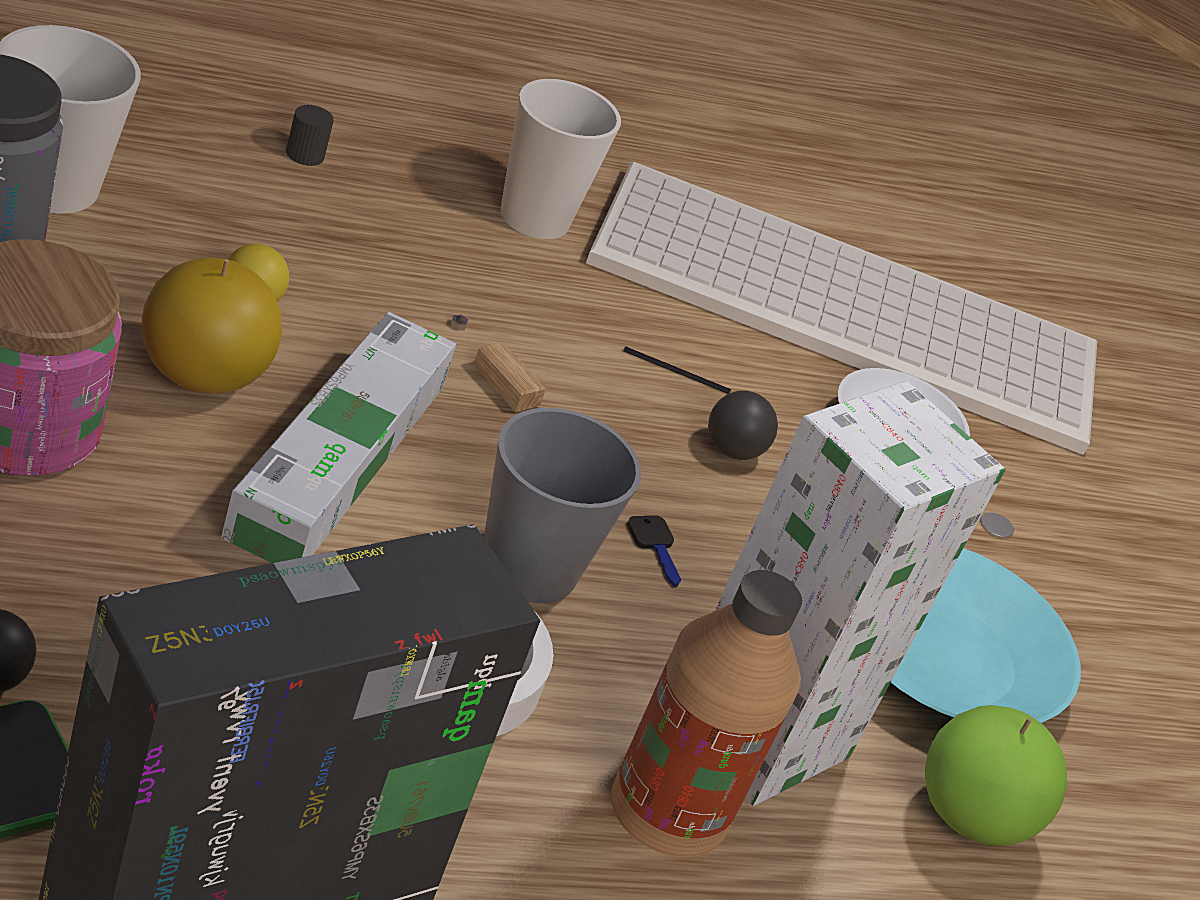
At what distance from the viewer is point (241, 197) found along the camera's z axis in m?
1.39

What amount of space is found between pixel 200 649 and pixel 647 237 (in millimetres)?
718

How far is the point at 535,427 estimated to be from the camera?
3.843 feet

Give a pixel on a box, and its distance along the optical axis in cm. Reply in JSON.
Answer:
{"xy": [860, 559], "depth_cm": 100.5}

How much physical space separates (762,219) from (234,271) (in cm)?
45.9

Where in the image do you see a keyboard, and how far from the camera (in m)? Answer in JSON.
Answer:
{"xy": [849, 304], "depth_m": 1.467}

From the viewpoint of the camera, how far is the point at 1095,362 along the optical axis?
59.48 inches

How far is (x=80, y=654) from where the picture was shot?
1.05m

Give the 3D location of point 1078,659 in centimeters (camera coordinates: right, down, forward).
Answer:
(27.7, 12.1, 123.8)

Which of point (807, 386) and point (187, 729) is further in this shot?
point (807, 386)

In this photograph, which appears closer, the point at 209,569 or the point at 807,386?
the point at 209,569

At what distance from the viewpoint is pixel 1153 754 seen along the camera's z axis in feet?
4.03

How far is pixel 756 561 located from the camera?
3.473 feet

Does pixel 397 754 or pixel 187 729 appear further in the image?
pixel 397 754

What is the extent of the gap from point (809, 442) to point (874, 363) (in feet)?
1.42

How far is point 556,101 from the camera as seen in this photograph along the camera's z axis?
1.44 meters

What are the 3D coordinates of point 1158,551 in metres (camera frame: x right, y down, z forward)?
(0.360, 0.065, 1.381)

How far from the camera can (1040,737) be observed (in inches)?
43.67

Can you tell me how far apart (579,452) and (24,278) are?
310 millimetres
